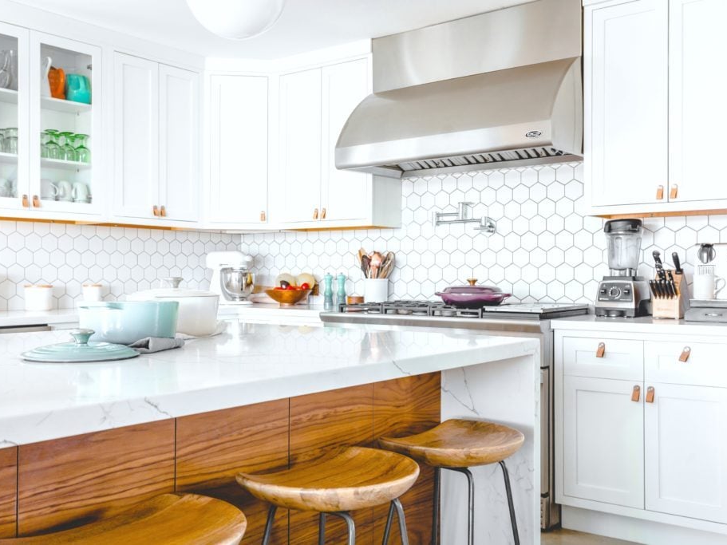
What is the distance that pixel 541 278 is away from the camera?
368 cm

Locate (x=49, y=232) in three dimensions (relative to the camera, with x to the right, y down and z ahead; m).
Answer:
(-1.73, -0.22, 3.87)

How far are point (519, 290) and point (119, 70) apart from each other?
247 cm

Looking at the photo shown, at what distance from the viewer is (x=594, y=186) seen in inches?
127

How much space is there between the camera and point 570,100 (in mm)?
3194

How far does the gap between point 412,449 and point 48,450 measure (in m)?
0.86

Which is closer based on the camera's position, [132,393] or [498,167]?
[132,393]

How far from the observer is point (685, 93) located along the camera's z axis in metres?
3.02

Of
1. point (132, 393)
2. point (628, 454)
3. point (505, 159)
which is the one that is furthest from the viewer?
point (505, 159)

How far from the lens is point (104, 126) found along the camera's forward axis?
12.3 feet

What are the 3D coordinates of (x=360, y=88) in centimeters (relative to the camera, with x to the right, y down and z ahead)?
(-2, -104, 398)

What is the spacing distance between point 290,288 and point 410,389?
233cm

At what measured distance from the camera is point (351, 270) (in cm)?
440

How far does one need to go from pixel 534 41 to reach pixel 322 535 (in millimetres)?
2655

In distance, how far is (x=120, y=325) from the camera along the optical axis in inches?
63.8

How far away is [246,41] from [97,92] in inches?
33.7

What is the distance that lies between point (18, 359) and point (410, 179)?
9.62 ft

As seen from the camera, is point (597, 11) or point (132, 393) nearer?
point (132, 393)

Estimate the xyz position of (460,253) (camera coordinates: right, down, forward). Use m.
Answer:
(0.54, -0.11, 3.96)

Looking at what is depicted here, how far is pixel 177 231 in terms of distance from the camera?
4507 mm

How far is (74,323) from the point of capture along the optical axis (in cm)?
345

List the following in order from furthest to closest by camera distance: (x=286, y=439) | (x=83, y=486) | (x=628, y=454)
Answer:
(x=628, y=454), (x=286, y=439), (x=83, y=486)

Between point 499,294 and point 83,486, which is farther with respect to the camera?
point 499,294
